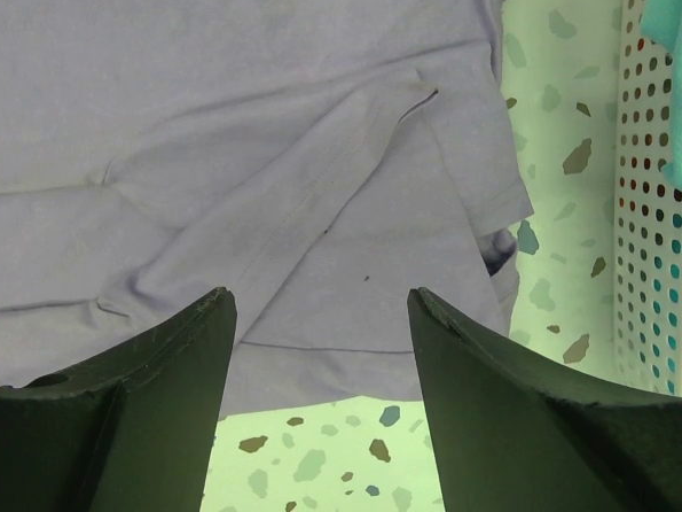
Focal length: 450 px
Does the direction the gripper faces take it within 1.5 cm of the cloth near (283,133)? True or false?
False
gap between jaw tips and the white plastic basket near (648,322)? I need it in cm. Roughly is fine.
18 cm
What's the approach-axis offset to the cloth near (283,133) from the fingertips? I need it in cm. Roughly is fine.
12 cm
